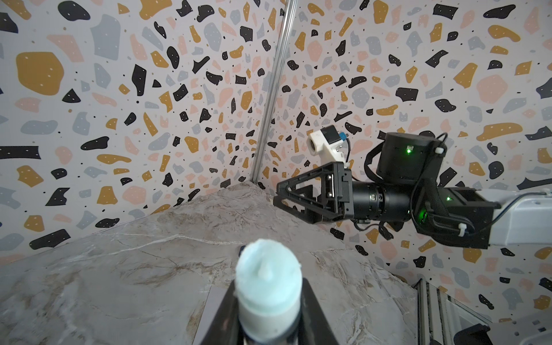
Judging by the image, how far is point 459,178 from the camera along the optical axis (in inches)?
21.35

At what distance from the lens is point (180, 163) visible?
1.985 ft

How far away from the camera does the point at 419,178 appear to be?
0.857ft

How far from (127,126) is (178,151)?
5.74 inches

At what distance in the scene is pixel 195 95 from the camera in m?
0.55

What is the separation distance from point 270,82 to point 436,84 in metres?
0.53

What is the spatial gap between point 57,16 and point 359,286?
82.4 cm

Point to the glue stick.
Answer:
(268, 284)

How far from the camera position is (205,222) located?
59.9 centimetres

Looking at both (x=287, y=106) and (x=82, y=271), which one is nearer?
(x=82, y=271)

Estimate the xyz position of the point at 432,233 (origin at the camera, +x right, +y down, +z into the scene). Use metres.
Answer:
(0.212, 0.064, 0.255)

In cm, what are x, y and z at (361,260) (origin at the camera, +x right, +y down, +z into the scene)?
(29.2, 24.0, 63.2)

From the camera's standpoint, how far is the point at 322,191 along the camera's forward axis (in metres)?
0.25

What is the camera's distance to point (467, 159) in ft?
1.73

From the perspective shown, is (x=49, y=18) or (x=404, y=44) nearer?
(x=49, y=18)

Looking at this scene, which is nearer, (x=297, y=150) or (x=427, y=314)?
(x=427, y=314)

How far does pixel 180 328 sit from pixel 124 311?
10.6cm

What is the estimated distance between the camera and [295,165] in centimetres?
82.0
